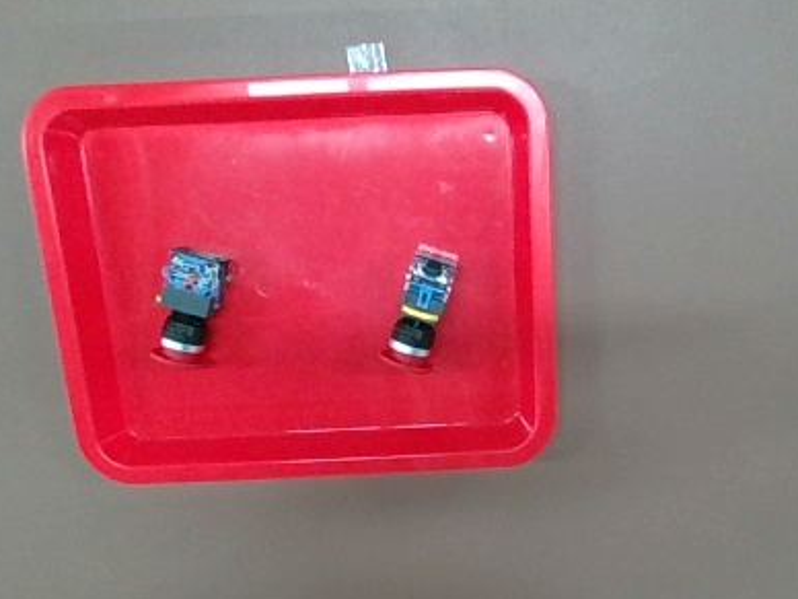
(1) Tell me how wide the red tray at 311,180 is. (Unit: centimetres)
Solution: 33.0cm
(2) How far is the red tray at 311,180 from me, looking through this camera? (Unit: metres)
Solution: 0.532m
